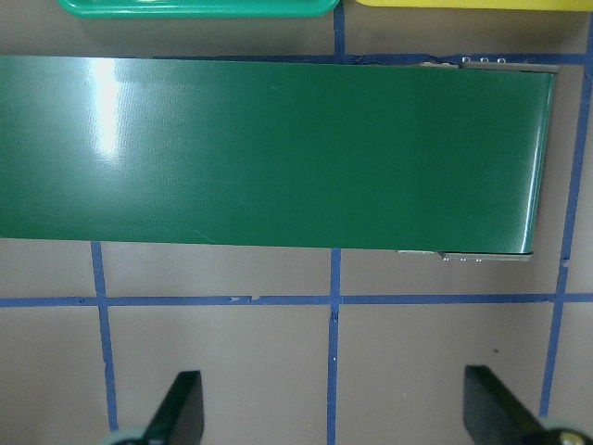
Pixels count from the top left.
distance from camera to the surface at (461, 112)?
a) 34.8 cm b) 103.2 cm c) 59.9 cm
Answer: a
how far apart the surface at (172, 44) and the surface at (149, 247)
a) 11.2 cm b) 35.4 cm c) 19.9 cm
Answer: c
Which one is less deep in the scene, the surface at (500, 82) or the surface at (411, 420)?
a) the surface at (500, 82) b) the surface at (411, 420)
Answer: a
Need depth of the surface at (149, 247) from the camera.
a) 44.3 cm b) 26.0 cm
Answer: a
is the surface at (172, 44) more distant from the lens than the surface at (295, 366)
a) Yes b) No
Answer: b
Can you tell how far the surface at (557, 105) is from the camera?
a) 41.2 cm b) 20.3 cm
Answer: a
